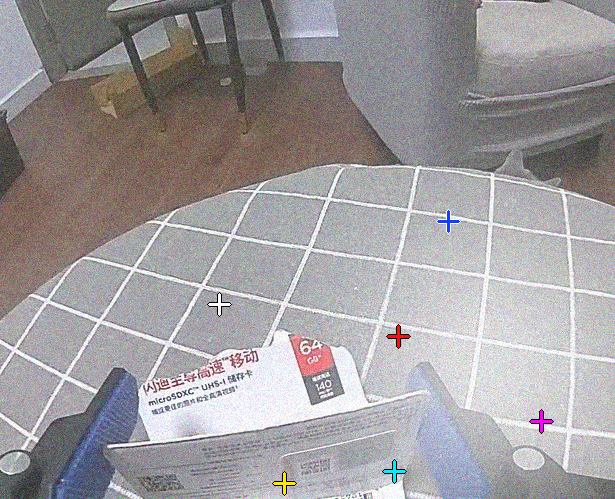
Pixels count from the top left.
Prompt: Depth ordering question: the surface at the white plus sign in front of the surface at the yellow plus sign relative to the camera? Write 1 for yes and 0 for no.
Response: 0

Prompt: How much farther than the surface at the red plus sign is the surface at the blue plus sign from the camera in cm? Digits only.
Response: 3.7

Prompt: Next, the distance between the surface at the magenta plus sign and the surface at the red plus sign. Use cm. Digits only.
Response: 6.6

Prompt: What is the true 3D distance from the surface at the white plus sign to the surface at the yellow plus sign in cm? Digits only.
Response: 9.6

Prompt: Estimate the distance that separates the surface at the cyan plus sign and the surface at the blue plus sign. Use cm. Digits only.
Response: 12.5

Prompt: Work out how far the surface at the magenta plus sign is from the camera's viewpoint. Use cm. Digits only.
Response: 13.8

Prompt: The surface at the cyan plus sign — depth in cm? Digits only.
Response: 12.0

